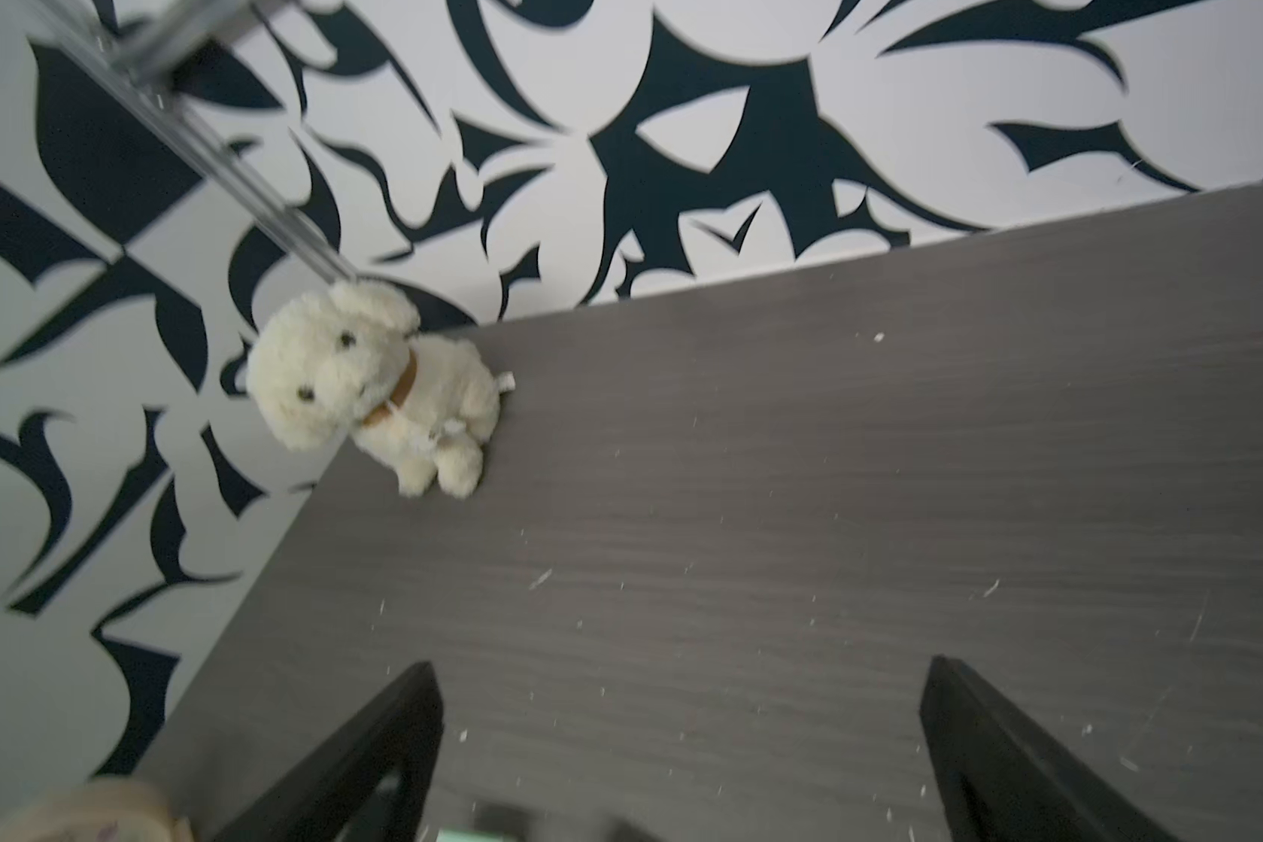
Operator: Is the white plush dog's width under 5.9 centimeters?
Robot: No.
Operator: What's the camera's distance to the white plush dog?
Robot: 44.2 centimeters.
